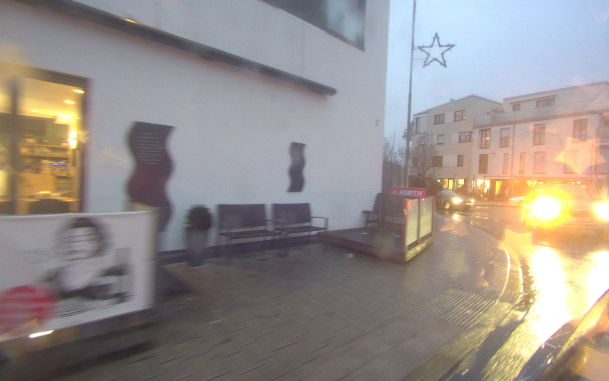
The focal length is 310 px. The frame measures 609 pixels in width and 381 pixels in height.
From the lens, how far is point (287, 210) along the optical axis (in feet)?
21.2

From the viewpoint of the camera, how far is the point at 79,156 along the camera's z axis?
13.8 feet

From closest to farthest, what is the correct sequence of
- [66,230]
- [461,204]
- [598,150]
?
[66,230] → [461,204] → [598,150]

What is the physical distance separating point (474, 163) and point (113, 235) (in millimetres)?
46694

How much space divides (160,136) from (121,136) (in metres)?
0.52

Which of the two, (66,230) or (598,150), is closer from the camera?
(66,230)

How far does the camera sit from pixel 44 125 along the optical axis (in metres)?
4.00

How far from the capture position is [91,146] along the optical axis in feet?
14.0

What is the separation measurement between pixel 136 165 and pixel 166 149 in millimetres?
490

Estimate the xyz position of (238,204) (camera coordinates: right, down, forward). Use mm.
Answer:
(-1130, 308, 5718)

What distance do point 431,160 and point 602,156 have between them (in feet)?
69.1

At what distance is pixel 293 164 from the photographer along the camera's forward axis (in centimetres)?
655

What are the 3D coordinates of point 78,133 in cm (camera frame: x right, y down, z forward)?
(-292, -68, 414)

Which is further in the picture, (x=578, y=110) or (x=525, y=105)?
(x=525, y=105)

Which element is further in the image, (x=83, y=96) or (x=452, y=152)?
(x=452, y=152)

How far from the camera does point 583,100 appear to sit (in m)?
32.9

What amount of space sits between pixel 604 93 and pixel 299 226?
41.9 m

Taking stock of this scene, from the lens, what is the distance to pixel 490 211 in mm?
18809

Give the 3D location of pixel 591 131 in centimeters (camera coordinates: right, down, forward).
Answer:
(2976, -540, 3223)

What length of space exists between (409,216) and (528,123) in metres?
40.7

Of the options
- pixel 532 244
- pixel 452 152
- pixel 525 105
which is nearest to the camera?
pixel 532 244

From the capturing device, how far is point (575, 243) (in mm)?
8216

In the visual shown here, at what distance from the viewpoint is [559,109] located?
3480cm
